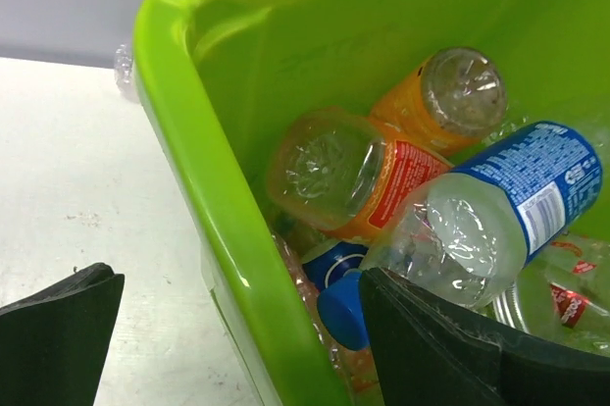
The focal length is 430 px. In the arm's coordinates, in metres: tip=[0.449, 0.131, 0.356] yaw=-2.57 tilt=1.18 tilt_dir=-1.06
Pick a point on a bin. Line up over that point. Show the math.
Bin: at (257, 52)
Spot straight below the gripper: (238, 270)
Offset right in the picture ~ 0.009 m
Offset up in the picture ~ 0.103 m
Picture right, in the arm's axes = (cos(yaw), sin(yaw)) = (cos(-2.57), sin(-2.57)) = (-0.841, -0.541)
Picture up, in the arm's axes = (-sin(yaw), cos(yaw)) = (0.541, -0.841)
Move = offset right * picture right + offset up * picture up = 0.009 * (-0.841, -0.541) + 0.103 * (0.541, -0.841) = (0.048, -0.091) m
Target = tip + move = (0.449, 0.131) + (0.048, -0.091) = (0.497, 0.040) m
Length of the move = sqrt(0.048**2 + (-0.091)**2) = 0.103 m
Lined up already (within 0.02 m)? 0.103 >= 0.02, so no
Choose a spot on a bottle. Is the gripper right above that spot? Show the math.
Bottle: at (444, 105)
Spot straight below the gripper: (238, 270)
Offset right in the picture ~ 0.139 m
Offset up in the picture ~ 0.121 m
Picture right, in the arm's axes = (cos(yaw), sin(yaw)) = (cos(-2.57), sin(-2.57)) = (-0.841, -0.541)
Picture up, in the arm's axes = (-sin(yaw), cos(yaw)) = (0.541, -0.841)
Move = offset right * picture right + offset up * picture up = 0.139 * (-0.841, -0.541) + 0.121 * (0.541, -0.841) = (-0.051, -0.177) m
Target = tip + move = (0.449, 0.131) + (-0.051, -0.177) = (0.398, -0.046) m
Length of the move = sqrt((-0.051)**2 + (-0.177)**2) = 0.184 m
Lined up (within 0.02 m)? 0.184 >= 0.02, so no
